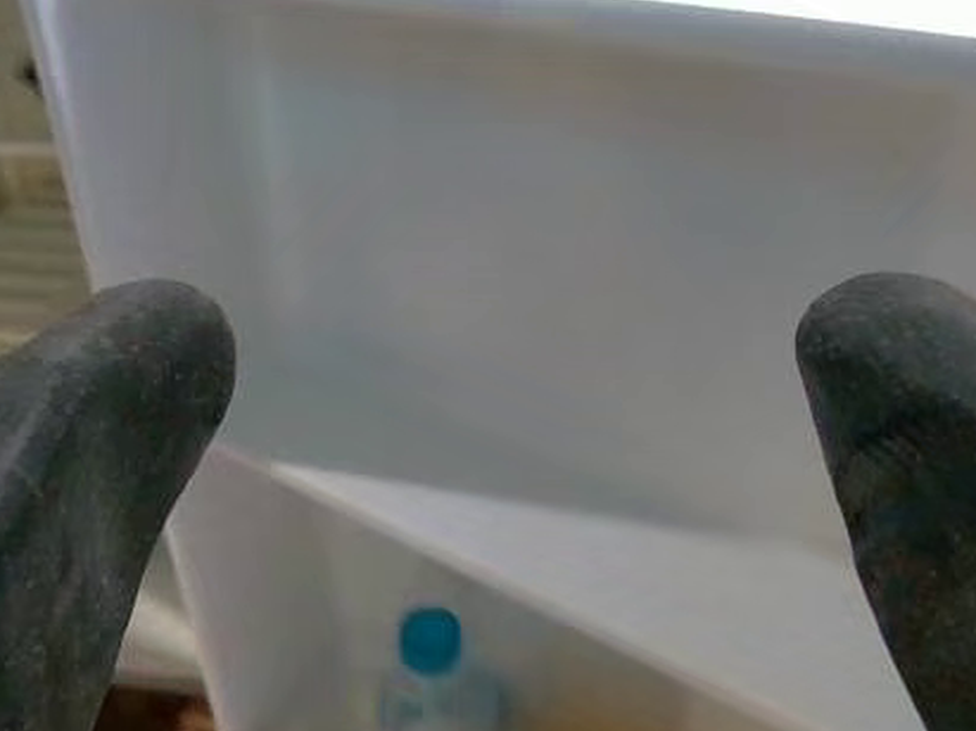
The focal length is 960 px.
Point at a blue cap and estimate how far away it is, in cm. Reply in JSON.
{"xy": [431, 630], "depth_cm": 45.8}
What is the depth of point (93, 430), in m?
0.074
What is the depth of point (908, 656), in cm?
8.1
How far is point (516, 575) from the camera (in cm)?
34.1
